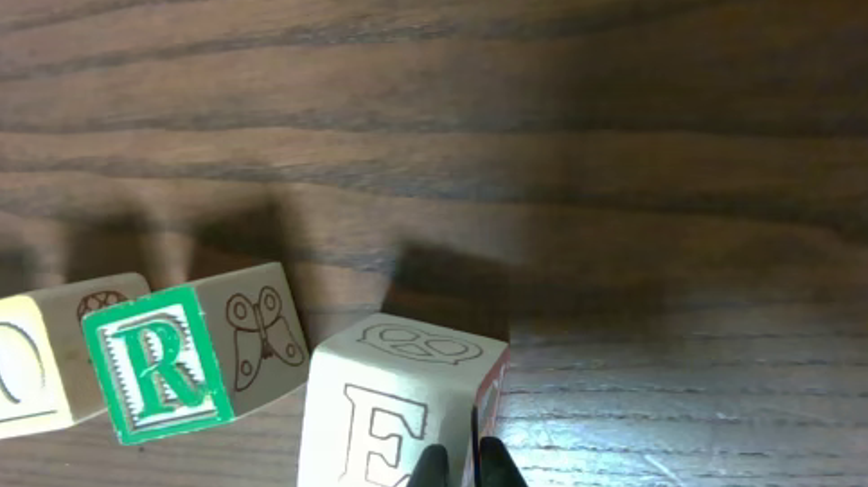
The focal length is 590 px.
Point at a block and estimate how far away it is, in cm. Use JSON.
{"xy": [403, 372], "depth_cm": 9.9}
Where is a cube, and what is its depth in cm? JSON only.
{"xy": [198, 353], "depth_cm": 10.9}
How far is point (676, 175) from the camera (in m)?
0.109
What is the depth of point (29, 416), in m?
0.125
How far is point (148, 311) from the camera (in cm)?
11.1
